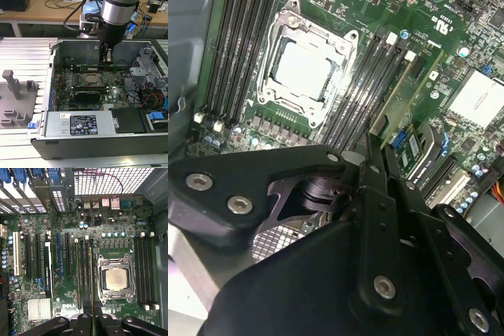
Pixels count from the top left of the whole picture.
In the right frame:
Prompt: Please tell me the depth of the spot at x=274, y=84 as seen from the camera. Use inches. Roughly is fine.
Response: 10

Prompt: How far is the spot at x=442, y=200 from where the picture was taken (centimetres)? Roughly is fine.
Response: 30

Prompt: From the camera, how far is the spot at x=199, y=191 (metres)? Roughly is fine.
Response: 0.07

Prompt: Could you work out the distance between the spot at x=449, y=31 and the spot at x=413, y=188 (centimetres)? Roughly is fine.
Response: 17

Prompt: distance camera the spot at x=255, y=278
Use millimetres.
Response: 60

